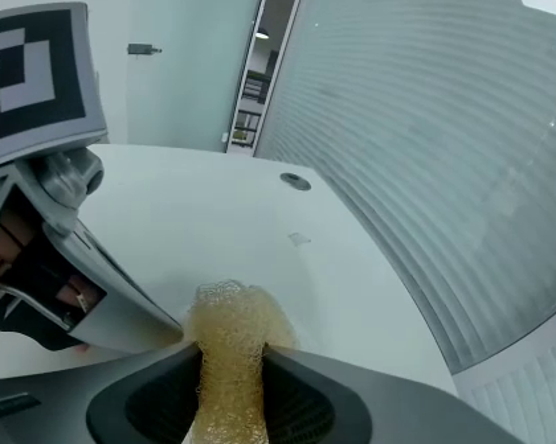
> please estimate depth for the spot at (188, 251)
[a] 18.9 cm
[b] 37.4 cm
[a]
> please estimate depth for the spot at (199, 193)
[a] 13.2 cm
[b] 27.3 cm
[b]
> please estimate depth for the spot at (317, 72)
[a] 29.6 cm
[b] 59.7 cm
[b]
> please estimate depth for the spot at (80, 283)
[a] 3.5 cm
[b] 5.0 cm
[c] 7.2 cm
[b]
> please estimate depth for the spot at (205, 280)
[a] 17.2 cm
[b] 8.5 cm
[a]
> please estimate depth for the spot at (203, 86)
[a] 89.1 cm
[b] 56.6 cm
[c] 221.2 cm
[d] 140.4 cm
[d]
